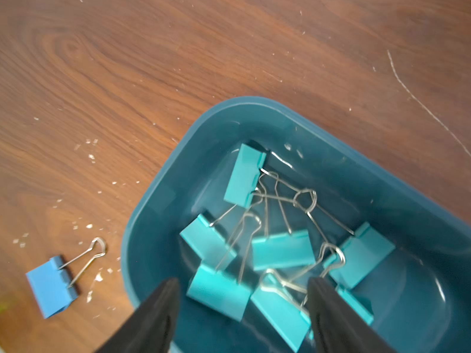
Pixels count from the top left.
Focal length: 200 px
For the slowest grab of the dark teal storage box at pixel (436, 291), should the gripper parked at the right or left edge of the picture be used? Left.
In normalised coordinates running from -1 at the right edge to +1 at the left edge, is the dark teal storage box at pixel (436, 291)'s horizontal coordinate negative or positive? Negative.
